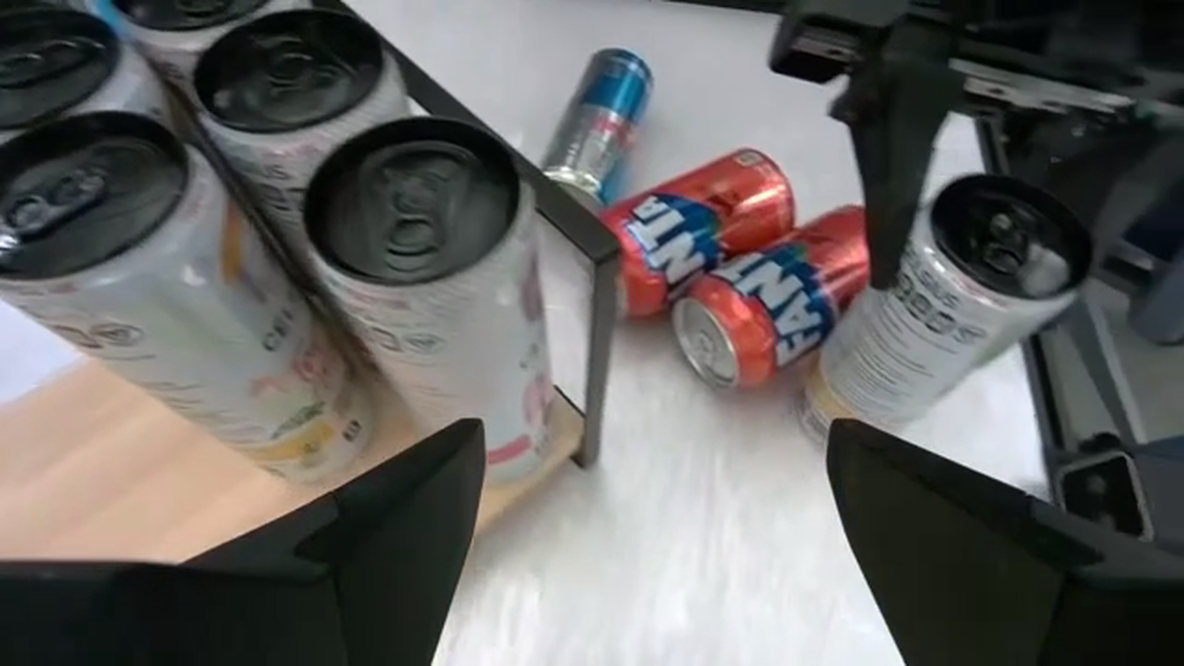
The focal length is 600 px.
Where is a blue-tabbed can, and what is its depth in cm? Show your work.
Location: (598, 126)
Edge pixels: (564, 115), (633, 138)
Apparent size = sqrt((633 - 564)^2 + (138 - 115)^2) = 73 px
Actual size: about 4.7 cm
Distance = focal length * actual size / apparent size = 600 * 4.7 / 73 = 38.6 cm
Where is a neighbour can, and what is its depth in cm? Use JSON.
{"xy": [996, 258], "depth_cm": 19.8}
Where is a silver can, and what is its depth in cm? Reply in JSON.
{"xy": [141, 271], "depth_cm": 14.0}
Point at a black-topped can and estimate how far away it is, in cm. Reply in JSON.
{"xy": [71, 71], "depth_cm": 16.6}
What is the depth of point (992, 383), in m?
0.347
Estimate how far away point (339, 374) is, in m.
0.233
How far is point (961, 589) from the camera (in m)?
0.072
